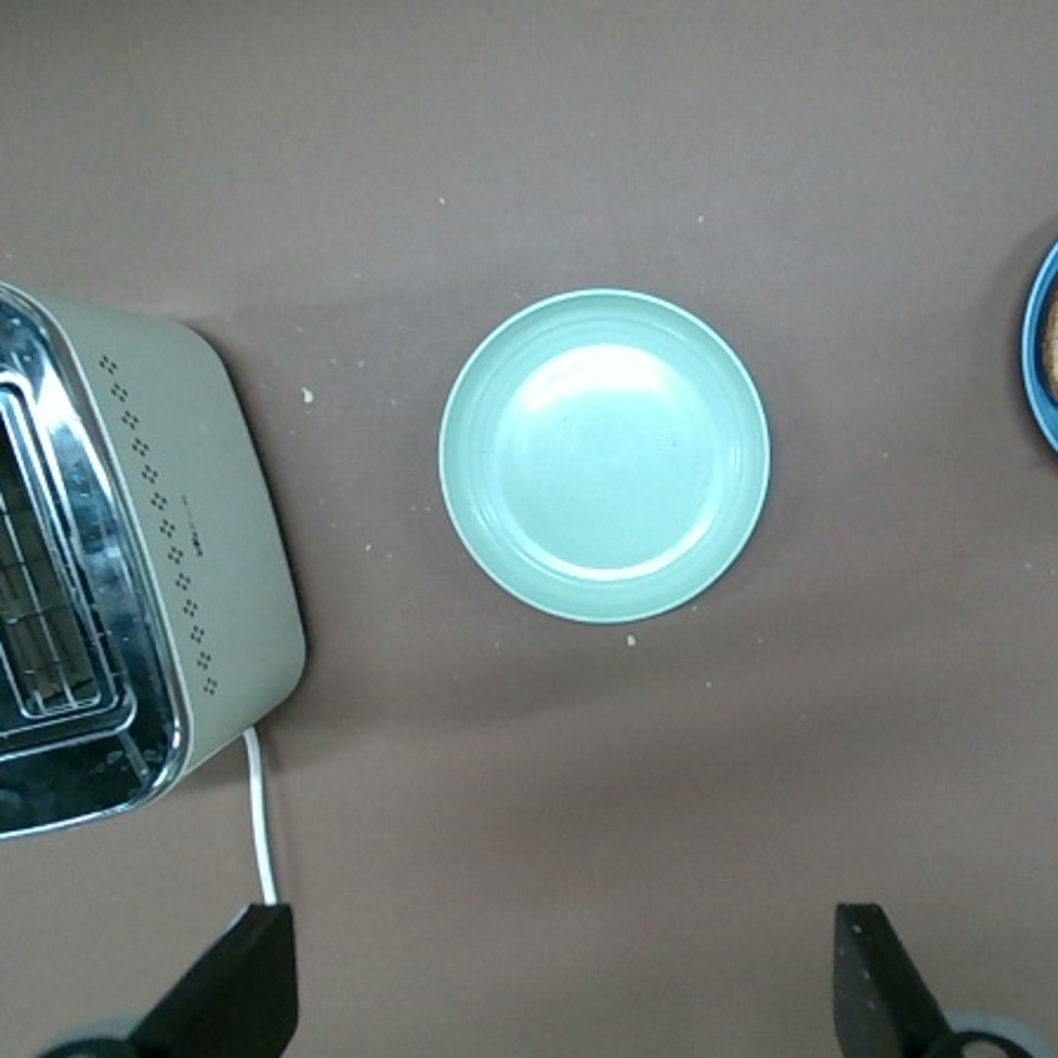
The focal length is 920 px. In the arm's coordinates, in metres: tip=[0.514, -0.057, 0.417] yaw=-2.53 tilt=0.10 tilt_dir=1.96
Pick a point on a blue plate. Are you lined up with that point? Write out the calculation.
Blue plate: at (605, 447)
Where the gripper would land: (625, 550)
Offset right in the picture: about -0.010 m
Offset up in the picture: about 0.063 m
Picture right, in the arm's axes = (cos(yaw), sin(yaw)) = (cos(-2.53), sin(-2.53)) = (-0.819, -0.574)
Picture up, in the arm's axes = (-sin(yaw), cos(yaw)) = (0.574, -0.819)
Move = offset right * picture right + offset up * picture up = -0.010 * (-0.819, -0.574) + 0.063 * (0.574, -0.819) = (0.044, -0.046) m
Goal = tip + move = (0.514, -0.057) + (0.044, -0.046) = (0.558, -0.103) m
Length of the move = sqrt(0.044^2 + (-0.046)^2) = 0.064 m
Lined up (within 0.02 m)? 0.064 >= 0.02, so no
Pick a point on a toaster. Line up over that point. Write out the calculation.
Toaster: at (69, 442)
Where the gripper would land: (625, 550)
Offset right in the picture: about -0.234 m
Offset up in the picture: about 0.079 m
Picture right, in the arm's axes = (cos(yaw), sin(yaw)) = (cos(-2.53), sin(-2.53)) = (-0.819, -0.574)
Picture up, in the arm's axes = (-sin(yaw), cos(yaw)) = (0.574, -0.819)
Move = offset right * picture right + offset up * picture up = -0.234 * (-0.819, -0.574) + 0.079 * (0.574, -0.819) = (0.237, 0.070) m
Goal = tip + move = (0.514, -0.057) + (0.237, 0.070) = (0.751, 0.013) m
Length of the move = sqrt(0.237^2 + 0.070^2) = 0.247 m
Already lined up (within 0.02 m)? 0.247 >= 0.02, so no
